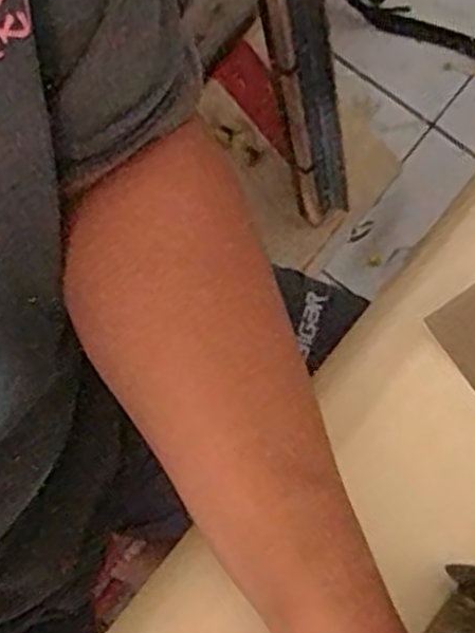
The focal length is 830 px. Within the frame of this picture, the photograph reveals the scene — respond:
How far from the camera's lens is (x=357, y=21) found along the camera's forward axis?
1.461 meters

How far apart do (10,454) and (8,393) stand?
37mm

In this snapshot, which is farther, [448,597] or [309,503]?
[448,597]

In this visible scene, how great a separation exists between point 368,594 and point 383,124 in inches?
48.18

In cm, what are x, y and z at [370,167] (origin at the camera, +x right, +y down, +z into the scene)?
(20.3, -22.1, 137.3)

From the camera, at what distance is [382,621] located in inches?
10.36

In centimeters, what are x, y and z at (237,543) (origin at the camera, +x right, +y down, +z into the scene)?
(0.0, 8.4, 29.5)

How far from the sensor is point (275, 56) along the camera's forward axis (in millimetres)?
1075

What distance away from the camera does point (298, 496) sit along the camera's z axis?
284 millimetres

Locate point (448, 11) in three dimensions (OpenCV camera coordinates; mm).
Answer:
(344, -494, 1532)

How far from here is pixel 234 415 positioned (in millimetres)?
300

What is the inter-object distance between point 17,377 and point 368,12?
4.160 feet

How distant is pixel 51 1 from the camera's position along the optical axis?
0.289 meters

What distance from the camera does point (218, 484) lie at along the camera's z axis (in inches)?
11.84

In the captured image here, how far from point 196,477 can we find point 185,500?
1.8 centimetres

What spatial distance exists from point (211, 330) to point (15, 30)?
12.2 centimetres

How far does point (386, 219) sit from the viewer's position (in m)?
1.348

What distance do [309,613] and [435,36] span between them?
1361 mm

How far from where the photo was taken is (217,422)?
0.995 feet
